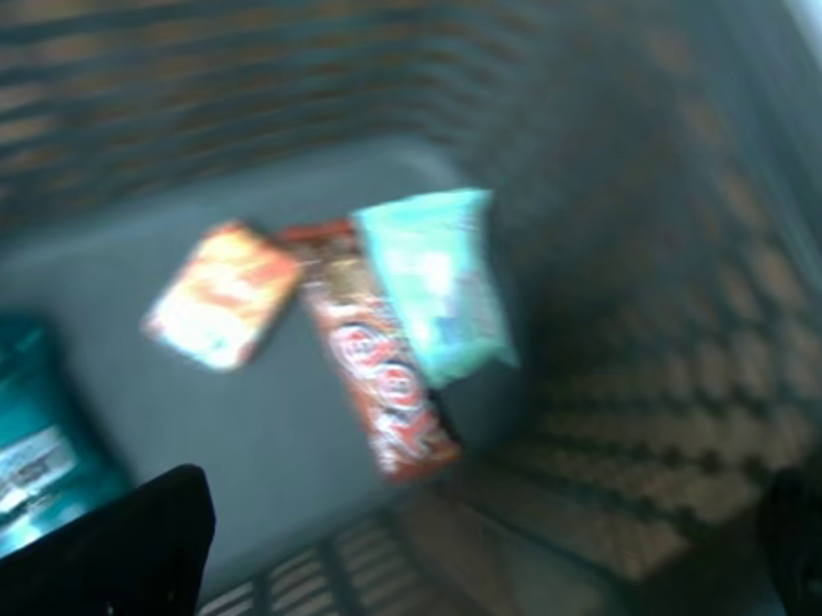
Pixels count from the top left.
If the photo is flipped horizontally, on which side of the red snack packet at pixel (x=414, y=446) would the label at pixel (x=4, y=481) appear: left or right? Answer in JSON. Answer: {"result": "right"}
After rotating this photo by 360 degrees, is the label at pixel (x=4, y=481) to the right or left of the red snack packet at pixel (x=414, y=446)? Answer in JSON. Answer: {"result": "left"}
